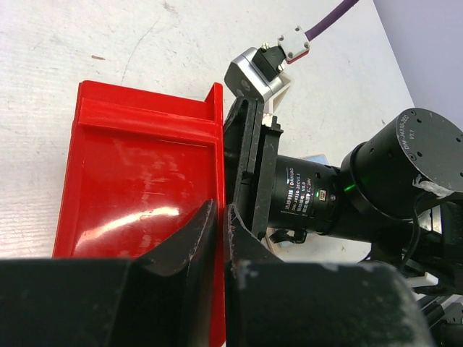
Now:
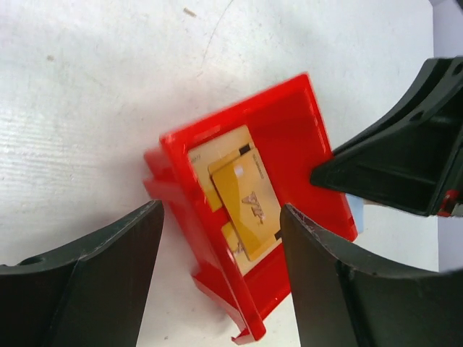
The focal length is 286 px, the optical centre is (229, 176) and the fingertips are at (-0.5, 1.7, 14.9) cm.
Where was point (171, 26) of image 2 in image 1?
[80, 72]
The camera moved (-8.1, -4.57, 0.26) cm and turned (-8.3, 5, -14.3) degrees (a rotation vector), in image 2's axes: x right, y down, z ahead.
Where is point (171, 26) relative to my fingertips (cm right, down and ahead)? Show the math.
Match in image 1: (80, 72)
Lens distortion: small
Without the rotation = (80, 72) rotated by (8.3, -5, 14.3) degrees = (74, -27)
Parallax in x = 74 − 171 = -97 px
Pixels from centre = 74 − 229 = -155 px
Depth = (focal length × move right − pixels from centre × move ahead) ÷ parallax = (286 × (-8.1) − (-155) × 0.26) ÷ (-97) = (-2316.6 − (-40.3)) ÷ (-97) = -2276.3 ÷ (-97) = 23.5 cm
Right of the camera ≈ -4.9 cm
Down from the camera ≈ -12.5 cm
From the fingertips = (right, down, depth) − fingertips = (-4.9, -12.5, 23.5) − (-0.5, 1.7, 14.9) = (-4.4, -14.2, 8.6) cm
Between the fingers? no
